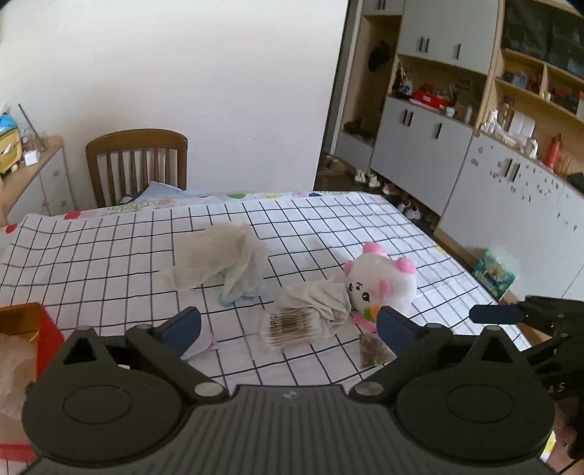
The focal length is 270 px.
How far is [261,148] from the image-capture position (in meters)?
1.277

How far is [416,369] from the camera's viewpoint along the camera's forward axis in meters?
0.064

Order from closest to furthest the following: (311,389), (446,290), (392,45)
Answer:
(311,389)
(446,290)
(392,45)

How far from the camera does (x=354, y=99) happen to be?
2.821 meters

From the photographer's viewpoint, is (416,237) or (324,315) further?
(416,237)

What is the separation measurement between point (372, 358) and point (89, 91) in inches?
49.44

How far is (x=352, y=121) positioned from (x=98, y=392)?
3348mm

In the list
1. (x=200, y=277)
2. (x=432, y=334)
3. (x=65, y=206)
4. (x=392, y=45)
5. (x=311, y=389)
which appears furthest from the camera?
(x=392, y=45)

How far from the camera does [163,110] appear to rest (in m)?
0.959

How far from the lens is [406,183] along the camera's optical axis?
7.642 feet

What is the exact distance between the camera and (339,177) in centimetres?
279.7

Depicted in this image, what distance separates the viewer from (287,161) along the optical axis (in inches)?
54.55

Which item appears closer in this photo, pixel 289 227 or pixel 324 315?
pixel 324 315

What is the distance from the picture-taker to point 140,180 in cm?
102.5

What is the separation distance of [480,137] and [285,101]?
148.1cm

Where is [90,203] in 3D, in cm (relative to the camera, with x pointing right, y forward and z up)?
(-92.1, 101.4, 18.6)

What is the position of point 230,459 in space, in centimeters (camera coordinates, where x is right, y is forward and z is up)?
(-1.1, 3.8, -4.0)

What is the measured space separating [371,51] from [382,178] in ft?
5.089

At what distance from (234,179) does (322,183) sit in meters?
1.489

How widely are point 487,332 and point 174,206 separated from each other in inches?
22.31

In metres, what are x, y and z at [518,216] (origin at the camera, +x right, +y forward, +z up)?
(1.590, 1.389, 0.189)

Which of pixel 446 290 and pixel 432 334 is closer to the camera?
pixel 432 334

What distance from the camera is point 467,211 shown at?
1792 millimetres
